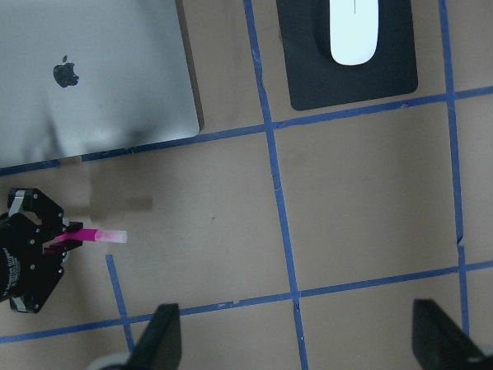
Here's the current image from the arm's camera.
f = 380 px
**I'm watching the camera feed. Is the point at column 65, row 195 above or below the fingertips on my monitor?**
above

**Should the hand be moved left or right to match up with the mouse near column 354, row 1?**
right

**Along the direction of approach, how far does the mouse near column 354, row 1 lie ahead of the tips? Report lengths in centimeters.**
about 31.1 cm

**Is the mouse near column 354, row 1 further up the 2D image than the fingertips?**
yes

